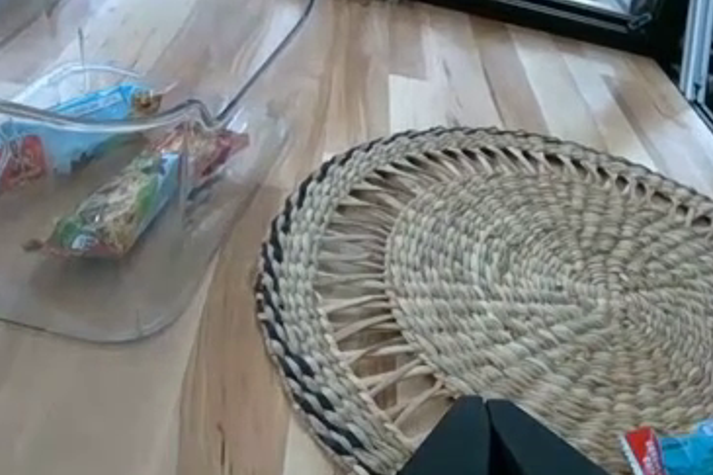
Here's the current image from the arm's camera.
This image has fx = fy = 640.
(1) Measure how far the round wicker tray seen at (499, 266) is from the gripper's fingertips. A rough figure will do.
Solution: 25 cm
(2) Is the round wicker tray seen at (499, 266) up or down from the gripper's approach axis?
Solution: down
